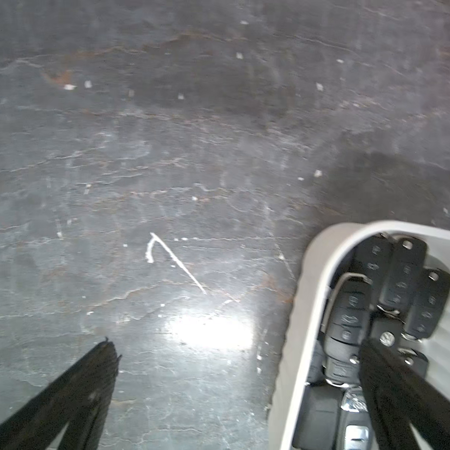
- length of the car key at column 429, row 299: 0.064 metres.
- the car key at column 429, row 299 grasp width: 0.032 metres.
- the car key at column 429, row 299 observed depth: 0.229 metres.
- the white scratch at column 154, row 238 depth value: 0.219 metres.
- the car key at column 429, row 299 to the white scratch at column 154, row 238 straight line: 0.253 metres.
